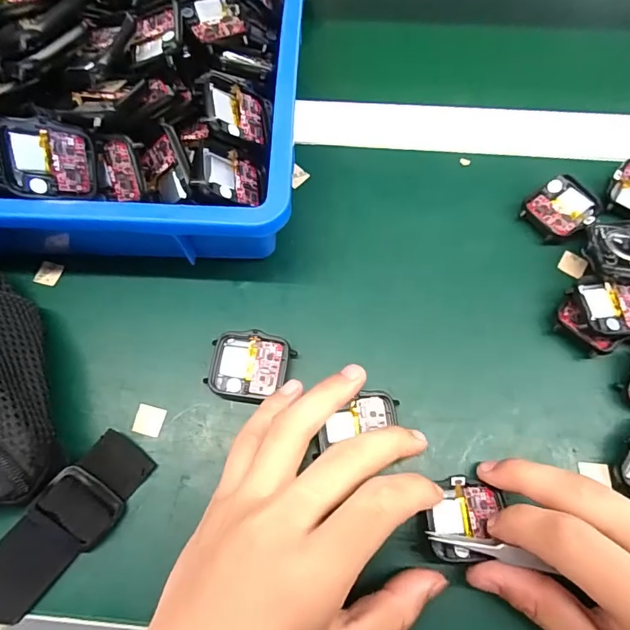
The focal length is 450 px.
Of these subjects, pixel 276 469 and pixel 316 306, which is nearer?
pixel 276 469

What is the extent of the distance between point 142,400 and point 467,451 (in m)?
0.184

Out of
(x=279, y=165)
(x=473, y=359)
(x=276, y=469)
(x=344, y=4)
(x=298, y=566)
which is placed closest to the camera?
(x=298, y=566)

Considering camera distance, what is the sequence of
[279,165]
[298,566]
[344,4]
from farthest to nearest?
[344,4]
[279,165]
[298,566]

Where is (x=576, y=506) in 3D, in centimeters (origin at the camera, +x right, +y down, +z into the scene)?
(11.0, 8.1, 18.7)

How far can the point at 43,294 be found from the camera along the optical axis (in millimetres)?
278

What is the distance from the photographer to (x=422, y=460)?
0.792 feet

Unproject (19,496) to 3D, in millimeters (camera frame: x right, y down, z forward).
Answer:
(-139, 86, 210)

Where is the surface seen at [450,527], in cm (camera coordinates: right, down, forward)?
(6.7, 10.6, 22.2)

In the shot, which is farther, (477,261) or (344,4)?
(344,4)

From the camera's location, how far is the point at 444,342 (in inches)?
10.42

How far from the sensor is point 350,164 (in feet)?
1.023

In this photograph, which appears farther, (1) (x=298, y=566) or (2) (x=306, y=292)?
(2) (x=306, y=292)

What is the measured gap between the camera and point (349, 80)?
111.2cm

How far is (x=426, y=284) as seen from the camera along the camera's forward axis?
10.85 inches

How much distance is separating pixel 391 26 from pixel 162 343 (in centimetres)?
106.7

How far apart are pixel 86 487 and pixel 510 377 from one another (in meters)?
0.236

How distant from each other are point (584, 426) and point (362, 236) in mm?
168

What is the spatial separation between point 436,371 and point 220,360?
12.6cm

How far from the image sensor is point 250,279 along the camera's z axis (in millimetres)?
283

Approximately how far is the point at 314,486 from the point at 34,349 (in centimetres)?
17.1

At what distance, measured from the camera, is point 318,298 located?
274 mm

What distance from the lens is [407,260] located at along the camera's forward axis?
28.1 cm
